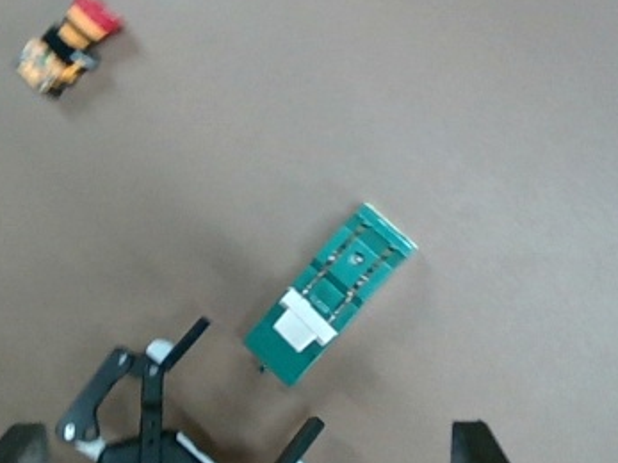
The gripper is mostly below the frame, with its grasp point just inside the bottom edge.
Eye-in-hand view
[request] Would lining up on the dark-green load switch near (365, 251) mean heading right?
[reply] yes
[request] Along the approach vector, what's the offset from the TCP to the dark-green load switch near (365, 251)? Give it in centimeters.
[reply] 25.1 cm
